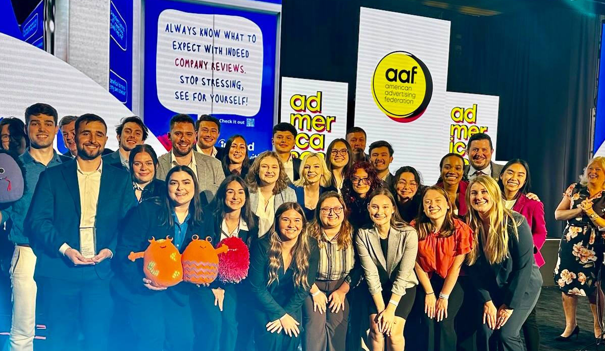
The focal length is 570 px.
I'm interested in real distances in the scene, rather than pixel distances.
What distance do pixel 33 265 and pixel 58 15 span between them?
4.92 ft

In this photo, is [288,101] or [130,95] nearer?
[130,95]

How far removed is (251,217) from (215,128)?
660 mm

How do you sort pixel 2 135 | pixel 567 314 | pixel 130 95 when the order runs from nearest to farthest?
pixel 2 135 < pixel 130 95 < pixel 567 314

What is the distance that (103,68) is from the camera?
11.6ft

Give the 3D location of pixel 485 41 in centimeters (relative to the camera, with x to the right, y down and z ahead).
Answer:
(203, -148, 652)

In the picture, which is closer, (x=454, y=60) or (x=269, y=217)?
(x=269, y=217)

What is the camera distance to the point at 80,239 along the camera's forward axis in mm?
3142

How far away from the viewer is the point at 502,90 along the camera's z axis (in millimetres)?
6779

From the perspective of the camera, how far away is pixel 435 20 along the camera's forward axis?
5193mm

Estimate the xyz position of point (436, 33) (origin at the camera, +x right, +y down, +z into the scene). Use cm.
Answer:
(119, -127, 521)

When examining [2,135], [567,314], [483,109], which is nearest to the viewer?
[2,135]

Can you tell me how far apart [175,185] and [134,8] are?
1.64 m

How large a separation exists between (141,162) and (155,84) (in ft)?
3.57

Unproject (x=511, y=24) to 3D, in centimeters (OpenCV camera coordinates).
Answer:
(230, -166, 649)

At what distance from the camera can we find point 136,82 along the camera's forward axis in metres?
4.16

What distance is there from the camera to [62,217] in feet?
10.1

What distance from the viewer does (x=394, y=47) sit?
203 inches

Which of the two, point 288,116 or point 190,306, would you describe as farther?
point 288,116

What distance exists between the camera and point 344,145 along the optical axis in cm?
391

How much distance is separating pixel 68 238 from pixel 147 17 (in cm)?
185

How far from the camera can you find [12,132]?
10.4 feet

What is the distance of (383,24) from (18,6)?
118 inches
